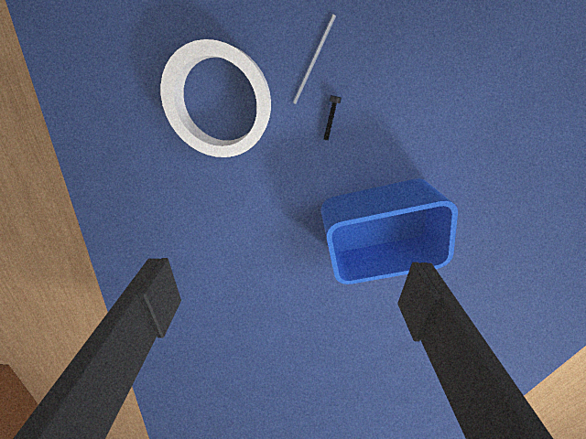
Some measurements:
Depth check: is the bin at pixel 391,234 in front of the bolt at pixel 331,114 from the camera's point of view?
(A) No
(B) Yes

A

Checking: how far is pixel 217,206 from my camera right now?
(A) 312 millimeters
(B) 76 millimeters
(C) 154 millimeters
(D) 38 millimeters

A

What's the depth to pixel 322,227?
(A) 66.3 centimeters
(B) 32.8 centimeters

B

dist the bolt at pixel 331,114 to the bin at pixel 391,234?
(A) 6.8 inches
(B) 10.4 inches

A

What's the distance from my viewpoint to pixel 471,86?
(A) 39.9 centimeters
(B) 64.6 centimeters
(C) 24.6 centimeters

C

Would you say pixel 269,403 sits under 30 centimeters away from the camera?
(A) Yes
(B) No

B

